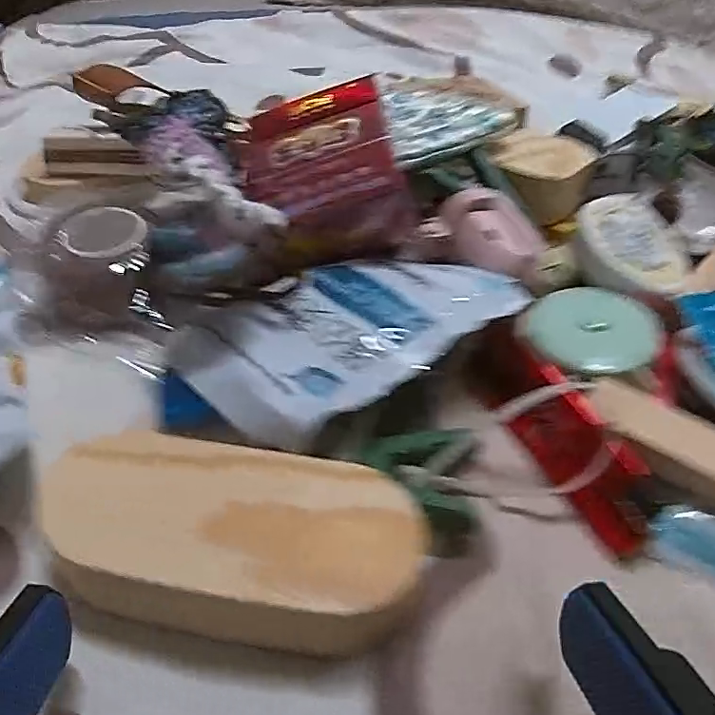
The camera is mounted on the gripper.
Does a 0.079 m opening suffice to grasp the oval wooden block across its width? Yes or no? -> yes
